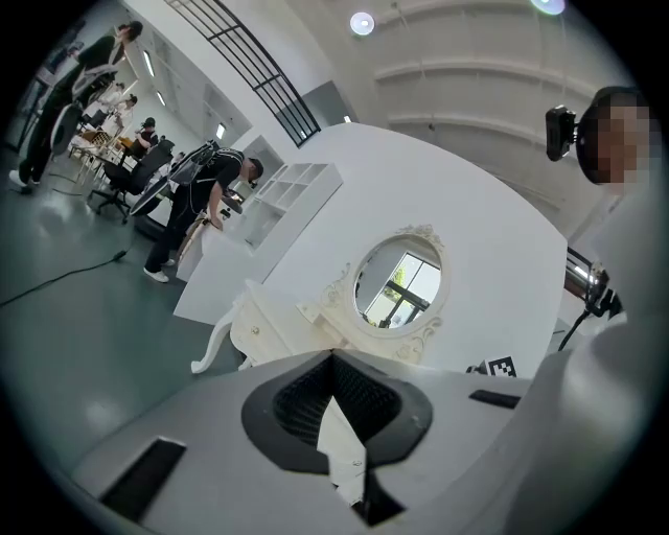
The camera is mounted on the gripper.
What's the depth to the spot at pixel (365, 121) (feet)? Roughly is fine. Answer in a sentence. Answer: The distance between the lens and the spot at pixel (365, 121) is 12 feet.
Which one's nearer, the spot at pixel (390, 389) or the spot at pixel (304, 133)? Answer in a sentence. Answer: Between the spot at pixel (390, 389) and the spot at pixel (304, 133), the one closer to the camera is the spot at pixel (390, 389).
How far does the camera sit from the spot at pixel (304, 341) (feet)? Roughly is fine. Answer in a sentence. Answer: The distance between the camera and the spot at pixel (304, 341) comes out to 2 feet.
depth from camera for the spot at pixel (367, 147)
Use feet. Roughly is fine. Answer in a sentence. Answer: In this image, the depth of the spot at pixel (367, 147) is roughly 6 feet.
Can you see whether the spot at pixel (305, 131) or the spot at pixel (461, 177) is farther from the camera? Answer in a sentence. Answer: Between the spot at pixel (461, 177) and the spot at pixel (305, 131), the one that lies farther from the camera is the spot at pixel (305, 131).
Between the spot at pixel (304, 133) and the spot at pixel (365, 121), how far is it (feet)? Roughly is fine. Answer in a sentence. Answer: The direct distance between the spot at pixel (365, 121) and the spot at pixel (304, 133) works out to 7 feet.
